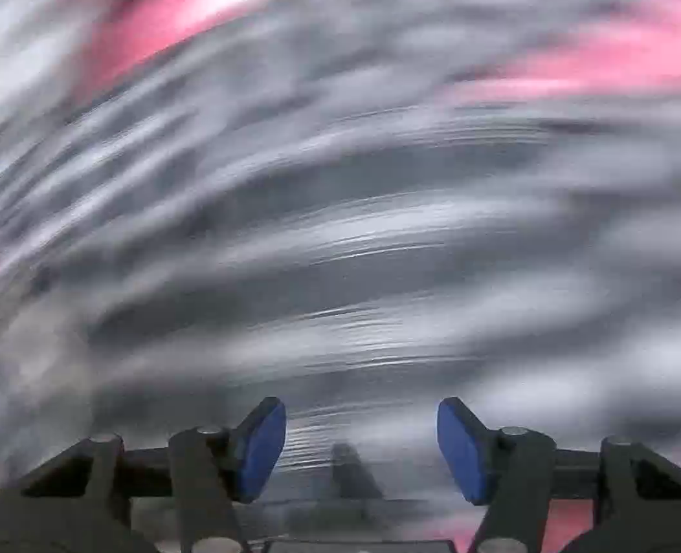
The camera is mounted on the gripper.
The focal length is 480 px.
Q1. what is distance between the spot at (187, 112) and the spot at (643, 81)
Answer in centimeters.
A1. 36.8 centimeters.

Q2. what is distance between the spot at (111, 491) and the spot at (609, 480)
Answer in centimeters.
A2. 8.4 centimeters.

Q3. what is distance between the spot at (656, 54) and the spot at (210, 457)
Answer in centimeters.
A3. 35.7 centimeters.

